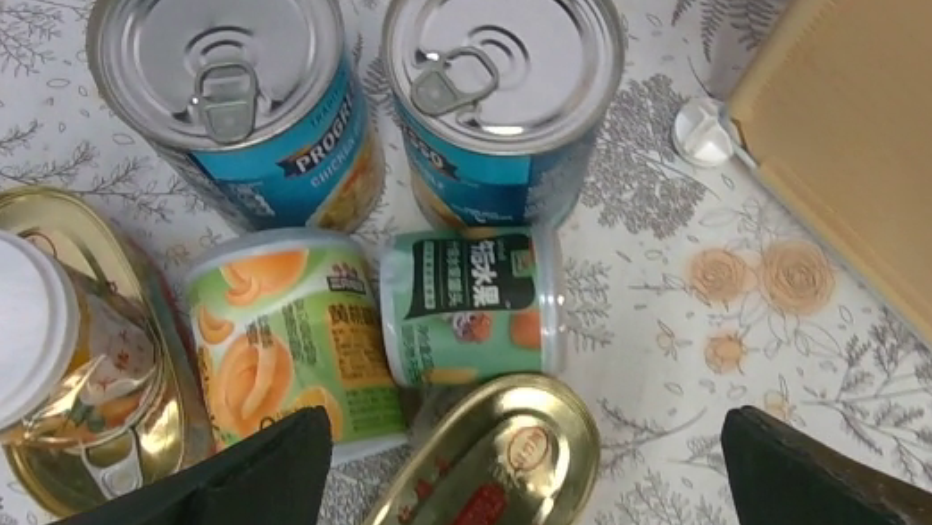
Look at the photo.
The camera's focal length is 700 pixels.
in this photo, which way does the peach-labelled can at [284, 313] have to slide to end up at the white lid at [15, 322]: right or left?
Left

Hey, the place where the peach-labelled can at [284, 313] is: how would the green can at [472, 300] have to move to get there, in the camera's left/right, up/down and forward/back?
Left 2.7 inches, down 0.2 inches, back 0.4 inches

